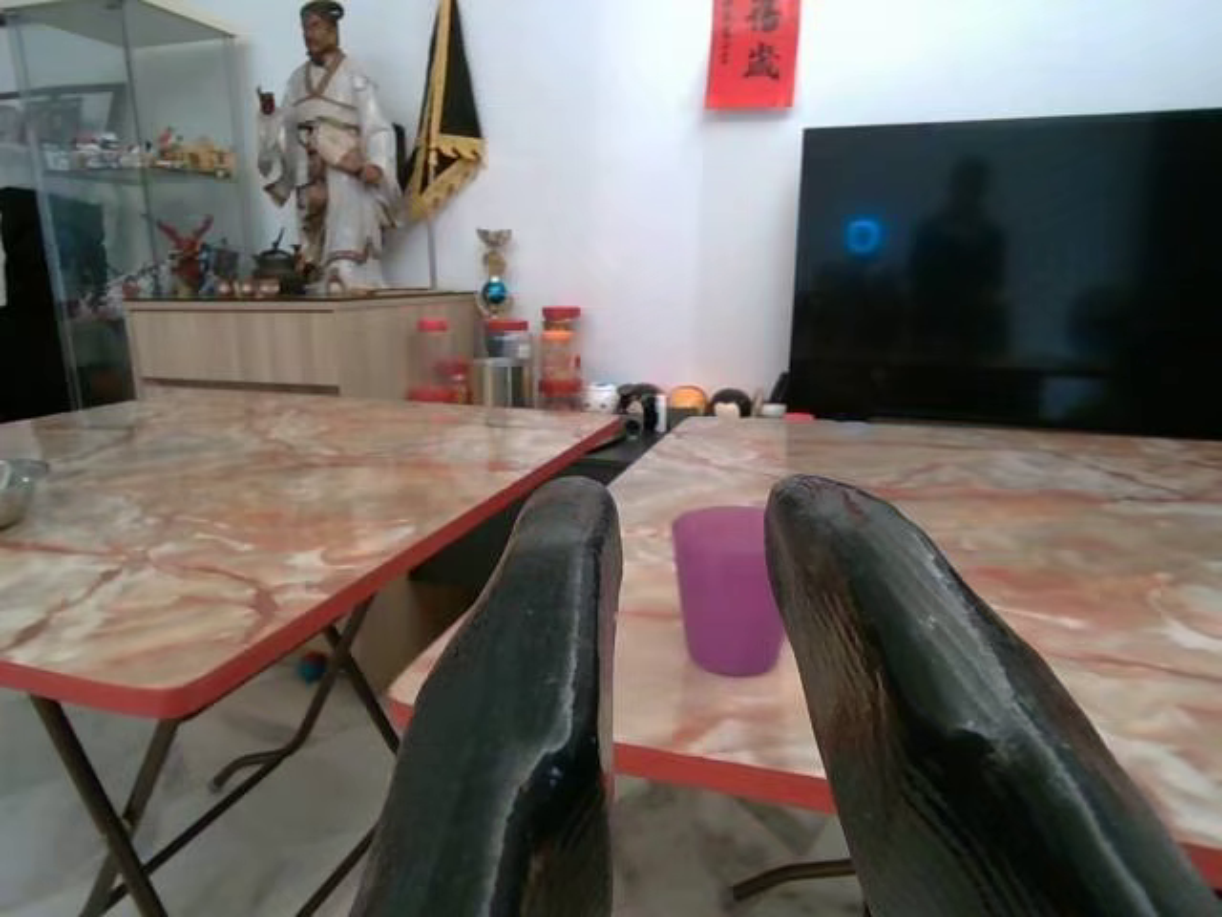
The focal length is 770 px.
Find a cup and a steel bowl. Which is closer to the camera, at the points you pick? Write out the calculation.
Cup: at (732, 619), depth ≈ 42.1 cm
Steel bowl: at (20, 472), depth ≈ 73.8 cm
Depths: 42.1 < 73.8
Closer to the camera: cup
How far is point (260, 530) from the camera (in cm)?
68.6
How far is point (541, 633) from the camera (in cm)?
6.5
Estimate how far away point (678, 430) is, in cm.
110.0
